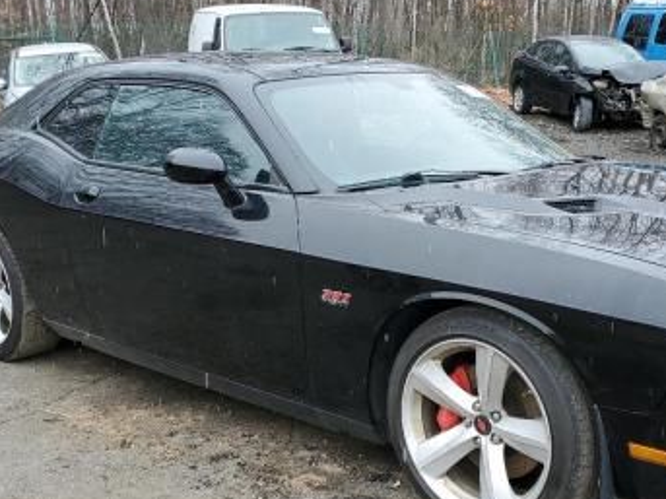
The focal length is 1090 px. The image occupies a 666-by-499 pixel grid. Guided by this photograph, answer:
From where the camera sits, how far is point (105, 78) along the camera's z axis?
5.16 meters

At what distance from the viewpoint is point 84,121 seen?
203 inches

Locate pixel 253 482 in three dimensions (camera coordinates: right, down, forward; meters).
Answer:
(-0.30, 0.87, 4.07)

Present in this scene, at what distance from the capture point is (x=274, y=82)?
446 cm

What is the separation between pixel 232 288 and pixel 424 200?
2.67 feet

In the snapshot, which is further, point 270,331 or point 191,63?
point 191,63

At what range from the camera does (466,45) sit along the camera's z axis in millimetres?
26491

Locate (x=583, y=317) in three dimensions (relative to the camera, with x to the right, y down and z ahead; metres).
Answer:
(0.72, 0.19, 3.09)

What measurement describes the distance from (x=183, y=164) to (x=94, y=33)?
73.2 feet

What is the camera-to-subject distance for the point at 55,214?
499 centimetres

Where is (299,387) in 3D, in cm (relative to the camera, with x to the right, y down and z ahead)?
(-12, 51, 400)

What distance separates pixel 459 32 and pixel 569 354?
24681 millimetres

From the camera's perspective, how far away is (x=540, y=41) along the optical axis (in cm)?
1872

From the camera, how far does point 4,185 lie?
532cm

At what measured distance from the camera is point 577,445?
3.16 meters

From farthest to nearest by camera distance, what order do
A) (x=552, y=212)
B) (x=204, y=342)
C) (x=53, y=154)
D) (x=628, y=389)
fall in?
(x=53, y=154)
(x=204, y=342)
(x=552, y=212)
(x=628, y=389)

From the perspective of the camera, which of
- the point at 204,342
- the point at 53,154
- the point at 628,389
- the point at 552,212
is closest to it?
the point at 628,389

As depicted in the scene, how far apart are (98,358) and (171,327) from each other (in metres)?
1.36

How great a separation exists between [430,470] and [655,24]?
15.9 metres

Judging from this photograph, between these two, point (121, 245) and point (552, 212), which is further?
point (121, 245)

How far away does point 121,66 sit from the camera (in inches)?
203

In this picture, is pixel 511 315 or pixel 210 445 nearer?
pixel 511 315

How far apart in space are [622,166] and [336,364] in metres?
1.62
